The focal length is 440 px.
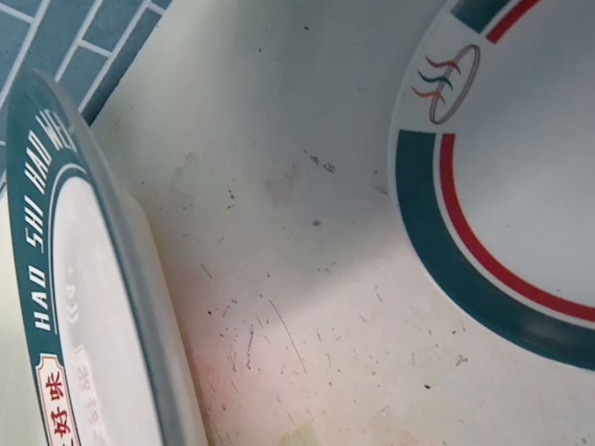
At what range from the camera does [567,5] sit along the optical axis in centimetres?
23.5

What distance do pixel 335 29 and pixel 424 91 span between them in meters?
0.082

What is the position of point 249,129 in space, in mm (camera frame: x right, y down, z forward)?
(-38, -62, 329)

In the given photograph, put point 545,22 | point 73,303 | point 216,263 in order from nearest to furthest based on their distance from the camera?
point 73,303
point 545,22
point 216,263

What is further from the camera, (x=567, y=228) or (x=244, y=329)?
(x=244, y=329)

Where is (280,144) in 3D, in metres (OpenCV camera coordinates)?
(-0.015, -0.048, 0.312)

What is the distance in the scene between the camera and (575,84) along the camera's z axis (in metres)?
0.228

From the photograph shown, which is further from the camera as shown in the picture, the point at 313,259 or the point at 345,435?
the point at 313,259

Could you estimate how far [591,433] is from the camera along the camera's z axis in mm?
201

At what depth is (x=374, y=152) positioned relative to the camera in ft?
0.899

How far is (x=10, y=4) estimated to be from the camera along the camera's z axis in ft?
1.173

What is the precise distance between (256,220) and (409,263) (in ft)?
0.355

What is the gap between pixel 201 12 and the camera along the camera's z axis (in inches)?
14.90

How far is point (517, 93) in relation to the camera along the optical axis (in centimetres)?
24.0

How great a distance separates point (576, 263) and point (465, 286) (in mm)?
41

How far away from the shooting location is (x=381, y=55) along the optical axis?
281mm

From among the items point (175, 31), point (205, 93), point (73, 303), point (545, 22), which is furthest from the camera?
point (175, 31)

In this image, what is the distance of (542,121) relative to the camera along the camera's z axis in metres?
0.232

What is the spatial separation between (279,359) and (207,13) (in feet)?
0.878

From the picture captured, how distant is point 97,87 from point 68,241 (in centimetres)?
37.2

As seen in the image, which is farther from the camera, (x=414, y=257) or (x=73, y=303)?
(x=414, y=257)

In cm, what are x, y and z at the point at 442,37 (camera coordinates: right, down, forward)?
(6.5, -8.3, 24.8)

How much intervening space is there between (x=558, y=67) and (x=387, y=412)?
6.69 inches
